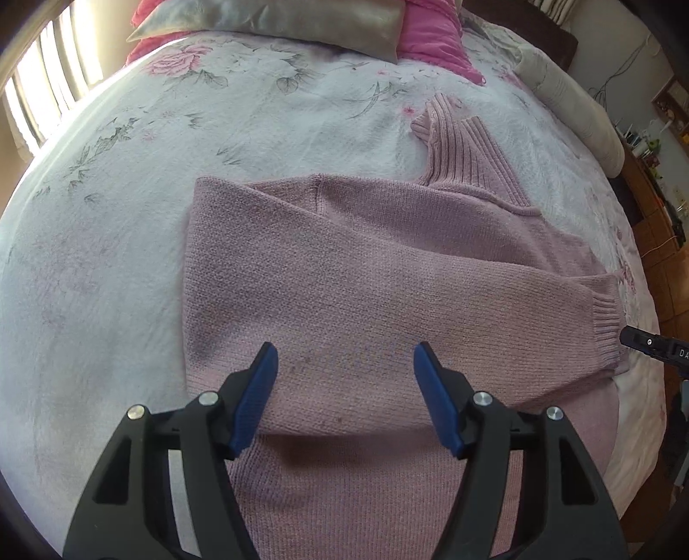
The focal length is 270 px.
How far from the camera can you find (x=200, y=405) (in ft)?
0.23

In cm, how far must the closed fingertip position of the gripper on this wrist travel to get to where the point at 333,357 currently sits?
2.6

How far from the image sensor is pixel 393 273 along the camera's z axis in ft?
0.60

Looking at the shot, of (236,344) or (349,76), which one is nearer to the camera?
(236,344)

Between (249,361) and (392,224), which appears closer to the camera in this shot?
(249,361)

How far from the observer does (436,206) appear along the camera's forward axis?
204mm

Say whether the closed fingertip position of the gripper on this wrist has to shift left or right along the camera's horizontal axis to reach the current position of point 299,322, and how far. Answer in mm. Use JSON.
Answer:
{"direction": "left", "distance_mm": 27}

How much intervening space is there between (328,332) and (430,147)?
19.7cm

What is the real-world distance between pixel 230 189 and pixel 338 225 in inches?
3.18

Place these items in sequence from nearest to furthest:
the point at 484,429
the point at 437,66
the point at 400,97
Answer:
the point at 484,429, the point at 400,97, the point at 437,66

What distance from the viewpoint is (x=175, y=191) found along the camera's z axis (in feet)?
0.53

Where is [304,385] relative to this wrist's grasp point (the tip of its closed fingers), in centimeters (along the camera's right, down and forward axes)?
(-2.3, 2.3, 1.0)

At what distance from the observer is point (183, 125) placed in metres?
0.18

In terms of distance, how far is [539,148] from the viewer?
11.98 inches

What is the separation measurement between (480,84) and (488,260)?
0.37 metres

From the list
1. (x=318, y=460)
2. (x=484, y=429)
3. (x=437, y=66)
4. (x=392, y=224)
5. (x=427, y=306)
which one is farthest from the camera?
(x=437, y=66)

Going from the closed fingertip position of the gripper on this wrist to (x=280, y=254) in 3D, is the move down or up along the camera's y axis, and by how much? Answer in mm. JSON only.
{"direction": "up", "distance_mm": 53}

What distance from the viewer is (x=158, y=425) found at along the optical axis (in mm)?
62

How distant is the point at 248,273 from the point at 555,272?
11.84 inches

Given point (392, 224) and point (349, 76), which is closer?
point (392, 224)

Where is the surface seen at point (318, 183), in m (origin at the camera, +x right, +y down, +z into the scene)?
(-0.022, -0.079, 0.198)

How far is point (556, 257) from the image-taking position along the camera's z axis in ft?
0.76

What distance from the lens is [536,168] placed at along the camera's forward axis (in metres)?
0.28

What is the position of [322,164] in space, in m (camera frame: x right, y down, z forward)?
(-0.021, -0.108, 0.224)

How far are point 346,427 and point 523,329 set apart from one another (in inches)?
6.25

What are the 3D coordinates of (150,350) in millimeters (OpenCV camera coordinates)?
(-118, 41, 124)

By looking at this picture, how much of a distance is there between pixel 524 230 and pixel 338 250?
198mm
